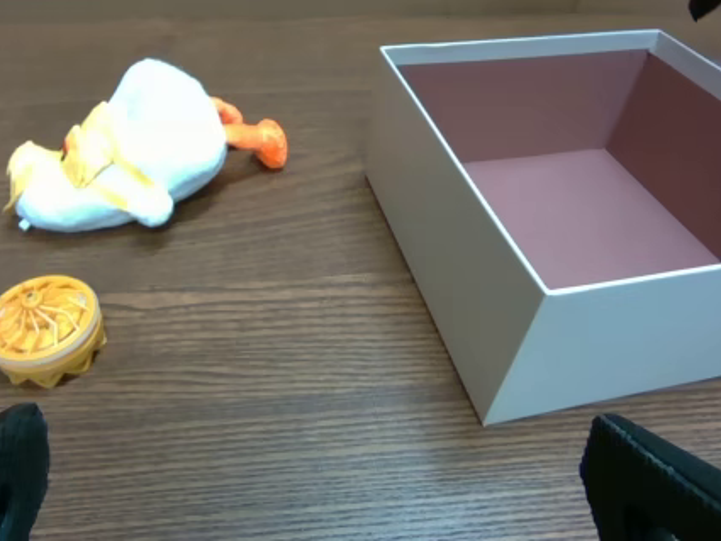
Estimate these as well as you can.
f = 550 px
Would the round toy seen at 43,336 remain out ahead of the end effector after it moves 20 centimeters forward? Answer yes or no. No
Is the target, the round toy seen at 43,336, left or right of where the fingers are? Left
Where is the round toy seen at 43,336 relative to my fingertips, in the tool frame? Left by 12.3 centimeters, down by 7.5 centimeters, forward by 12.9 centimeters
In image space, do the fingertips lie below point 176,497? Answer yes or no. No
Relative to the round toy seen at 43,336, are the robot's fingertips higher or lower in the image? Lower
